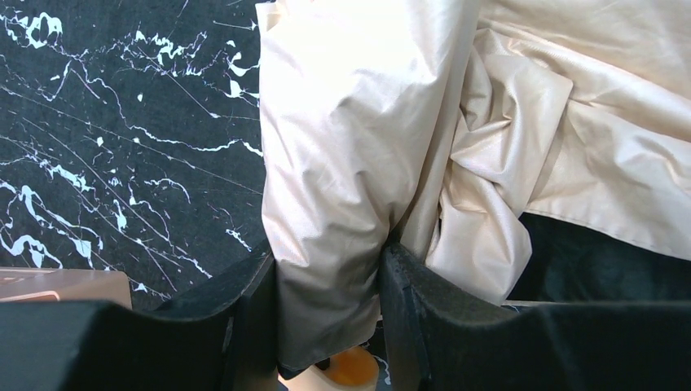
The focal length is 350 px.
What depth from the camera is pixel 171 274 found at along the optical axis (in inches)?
8.69

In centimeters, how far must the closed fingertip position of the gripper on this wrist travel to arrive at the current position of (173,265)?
12.5

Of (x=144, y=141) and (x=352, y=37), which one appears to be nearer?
(x=352, y=37)

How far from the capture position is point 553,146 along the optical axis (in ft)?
0.414

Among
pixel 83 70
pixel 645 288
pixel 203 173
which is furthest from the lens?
pixel 83 70

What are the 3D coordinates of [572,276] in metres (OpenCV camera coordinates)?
(0.090, 0.030, 0.135)

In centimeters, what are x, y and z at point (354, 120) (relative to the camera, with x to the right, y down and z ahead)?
(0.4, -2.2, 9.9)

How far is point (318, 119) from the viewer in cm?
10.1

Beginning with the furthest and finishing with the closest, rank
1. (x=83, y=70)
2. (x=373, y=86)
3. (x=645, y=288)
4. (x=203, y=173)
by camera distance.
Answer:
1. (x=83, y=70)
2. (x=203, y=173)
3. (x=645, y=288)
4. (x=373, y=86)

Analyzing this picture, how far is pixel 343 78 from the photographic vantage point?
0.324ft

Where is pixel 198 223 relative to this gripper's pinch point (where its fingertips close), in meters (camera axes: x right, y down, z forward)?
(-0.081, -0.003, 0.059)

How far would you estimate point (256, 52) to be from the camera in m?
0.182

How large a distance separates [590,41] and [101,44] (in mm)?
269

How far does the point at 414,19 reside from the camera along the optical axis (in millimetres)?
98

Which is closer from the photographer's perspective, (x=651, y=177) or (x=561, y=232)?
(x=651, y=177)

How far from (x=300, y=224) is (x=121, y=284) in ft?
0.630

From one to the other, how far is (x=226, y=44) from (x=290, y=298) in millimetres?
146

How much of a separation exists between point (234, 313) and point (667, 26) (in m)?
0.156

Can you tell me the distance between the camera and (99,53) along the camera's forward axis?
0.230m

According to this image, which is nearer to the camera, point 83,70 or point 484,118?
point 484,118

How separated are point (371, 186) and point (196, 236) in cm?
14.4

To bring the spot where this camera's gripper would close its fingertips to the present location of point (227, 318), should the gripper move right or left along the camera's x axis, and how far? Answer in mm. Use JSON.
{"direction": "left", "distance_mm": 19}

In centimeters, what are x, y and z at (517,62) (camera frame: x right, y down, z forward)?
(6.3, -4.8, 12.3)

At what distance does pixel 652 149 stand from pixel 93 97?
299mm

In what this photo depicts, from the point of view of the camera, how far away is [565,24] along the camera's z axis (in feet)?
0.398

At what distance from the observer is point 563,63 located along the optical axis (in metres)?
0.121

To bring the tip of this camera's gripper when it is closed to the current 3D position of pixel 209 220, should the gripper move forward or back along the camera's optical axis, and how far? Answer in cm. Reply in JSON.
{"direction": "forward", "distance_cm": 5.5}
